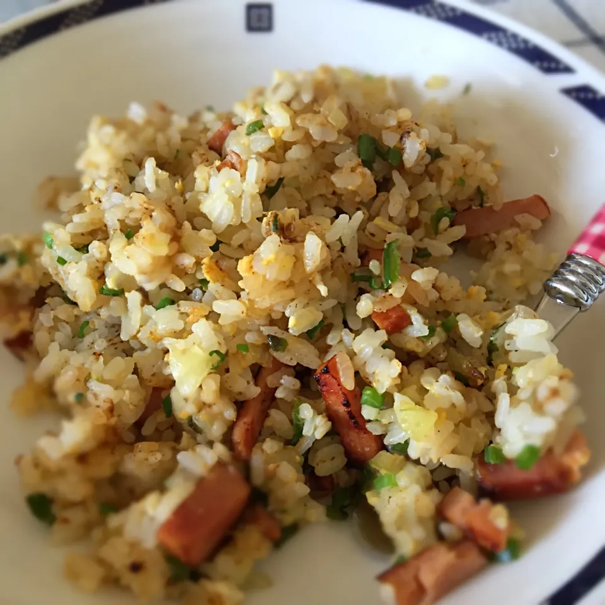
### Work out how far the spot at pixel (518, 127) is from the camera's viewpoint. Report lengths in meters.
Around 0.309m.

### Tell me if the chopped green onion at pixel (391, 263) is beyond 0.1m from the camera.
yes

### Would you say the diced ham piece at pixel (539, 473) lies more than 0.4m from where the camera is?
no

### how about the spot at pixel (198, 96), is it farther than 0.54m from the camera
no

